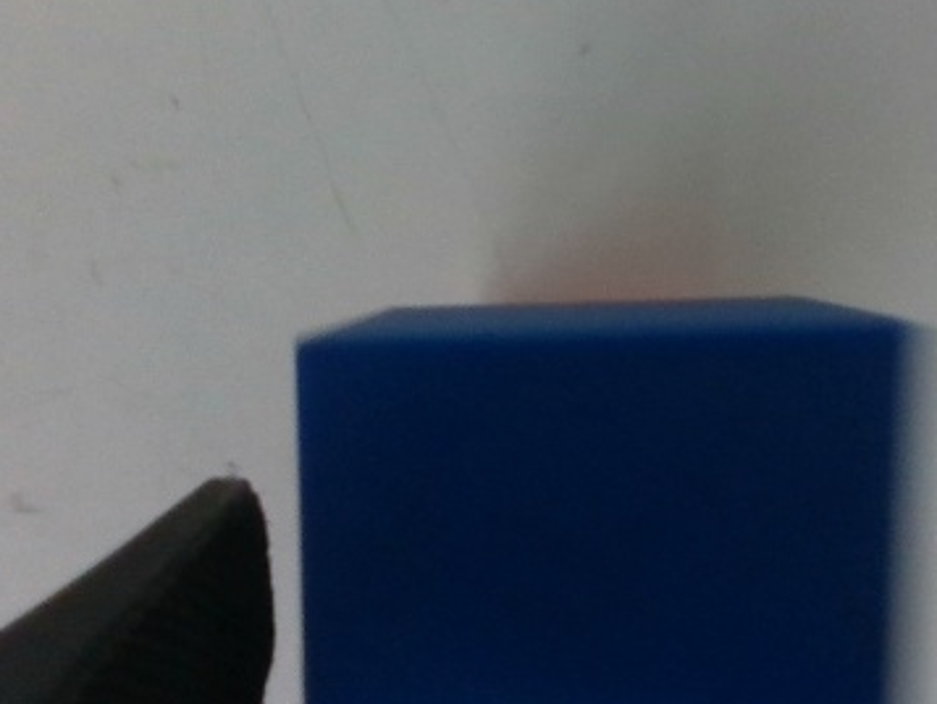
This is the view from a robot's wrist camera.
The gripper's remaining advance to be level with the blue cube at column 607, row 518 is 2.4 cm.
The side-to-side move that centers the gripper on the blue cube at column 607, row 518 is 0.1 cm left.
